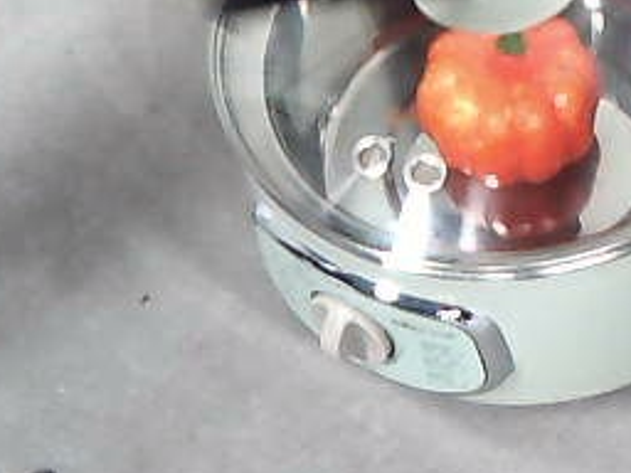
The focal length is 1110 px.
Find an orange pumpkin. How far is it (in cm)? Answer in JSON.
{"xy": [511, 102], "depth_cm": 47.0}
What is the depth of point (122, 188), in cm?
60.5
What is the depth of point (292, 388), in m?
0.53
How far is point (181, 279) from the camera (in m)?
0.57
